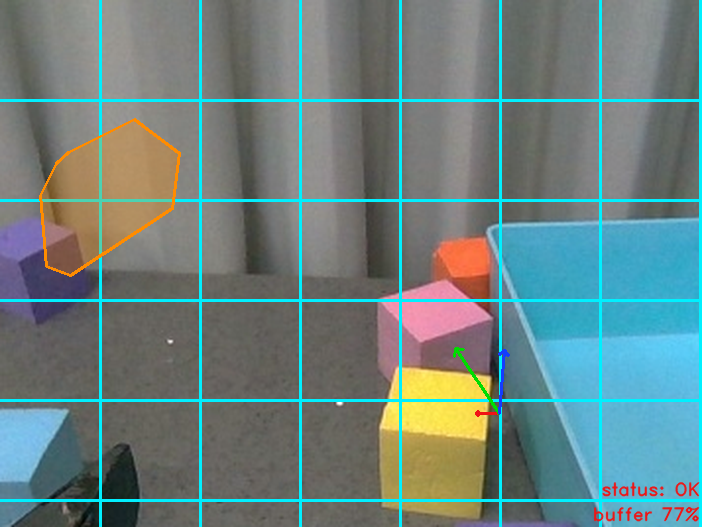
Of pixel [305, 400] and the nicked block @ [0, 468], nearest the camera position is the nicked block @ [0, 468].
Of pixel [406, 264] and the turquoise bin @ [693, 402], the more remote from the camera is pixel [406, 264].
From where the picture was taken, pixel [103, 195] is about 71.2 cm away.
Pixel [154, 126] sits 65.0 cm from the camera.
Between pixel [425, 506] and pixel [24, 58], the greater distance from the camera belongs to pixel [24, 58].
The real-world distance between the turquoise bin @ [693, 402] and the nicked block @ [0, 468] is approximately 43.7 cm.
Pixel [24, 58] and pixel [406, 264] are 37.7 cm apart.
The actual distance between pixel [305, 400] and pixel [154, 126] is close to 26.4 cm.
